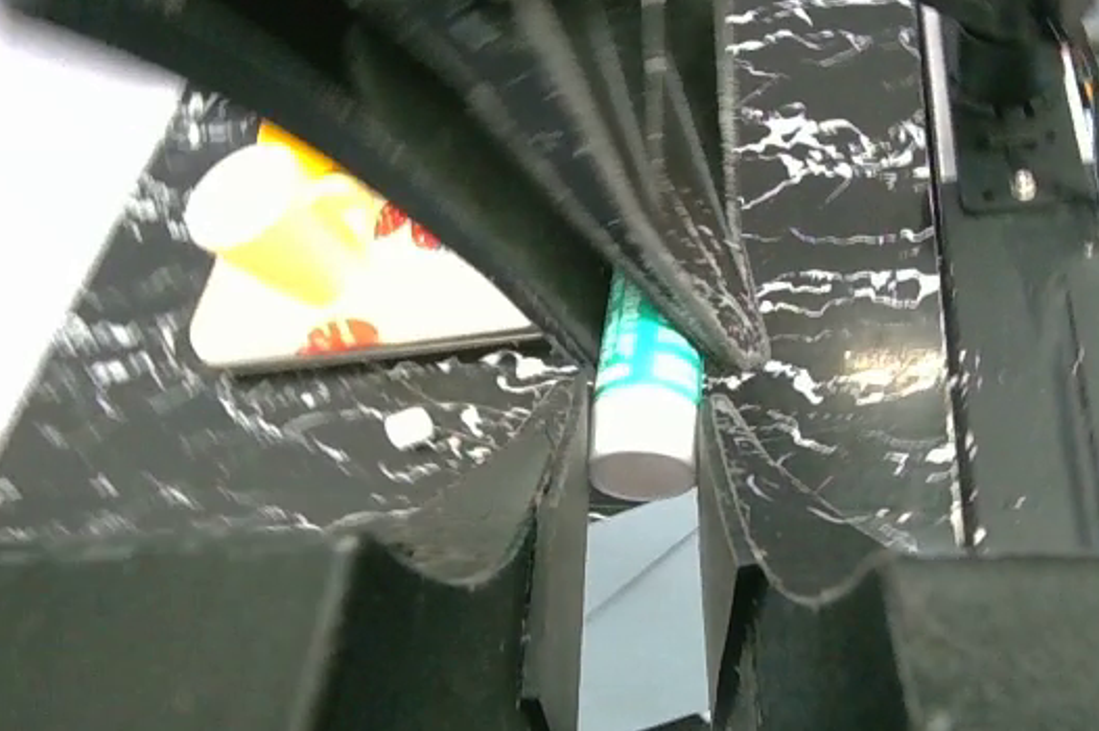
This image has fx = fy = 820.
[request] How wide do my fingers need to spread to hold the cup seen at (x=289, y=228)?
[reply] approximately 8 centimeters
